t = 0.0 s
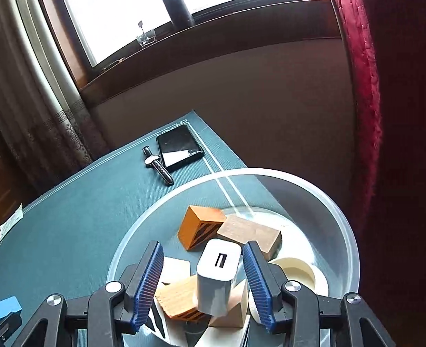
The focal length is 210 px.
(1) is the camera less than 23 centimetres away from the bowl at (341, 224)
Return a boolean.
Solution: True
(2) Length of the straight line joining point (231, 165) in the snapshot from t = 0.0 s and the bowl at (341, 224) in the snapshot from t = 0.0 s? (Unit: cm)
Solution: ~19.3 centimetres
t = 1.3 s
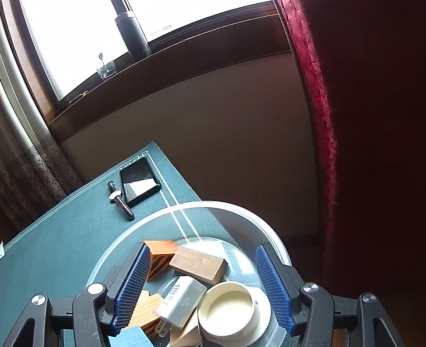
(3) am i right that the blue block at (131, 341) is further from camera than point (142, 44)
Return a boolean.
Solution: False
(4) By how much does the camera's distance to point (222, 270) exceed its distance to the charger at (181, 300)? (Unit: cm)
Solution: ~4.8 centimetres
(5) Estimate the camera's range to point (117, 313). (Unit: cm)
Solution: ~6.0 centimetres
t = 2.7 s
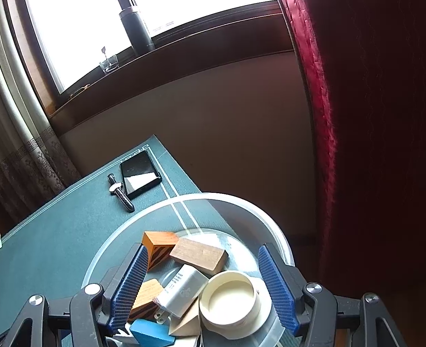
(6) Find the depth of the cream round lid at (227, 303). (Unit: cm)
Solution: ~15.9 centimetres
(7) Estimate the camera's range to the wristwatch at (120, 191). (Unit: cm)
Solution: ~36.3 centimetres
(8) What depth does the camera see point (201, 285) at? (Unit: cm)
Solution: ~16.0 centimetres
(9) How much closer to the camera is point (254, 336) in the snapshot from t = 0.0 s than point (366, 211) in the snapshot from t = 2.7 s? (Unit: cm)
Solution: 24.3 centimetres
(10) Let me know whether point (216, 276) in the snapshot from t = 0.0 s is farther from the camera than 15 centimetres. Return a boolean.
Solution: False
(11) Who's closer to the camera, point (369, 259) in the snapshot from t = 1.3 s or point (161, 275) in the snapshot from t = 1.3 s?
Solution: Point (161, 275) in the snapshot from t = 1.3 s
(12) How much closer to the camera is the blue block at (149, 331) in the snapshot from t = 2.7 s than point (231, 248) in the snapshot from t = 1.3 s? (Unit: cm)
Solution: 9.1 centimetres
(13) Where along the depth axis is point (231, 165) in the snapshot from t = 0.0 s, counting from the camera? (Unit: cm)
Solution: ~31.7 centimetres
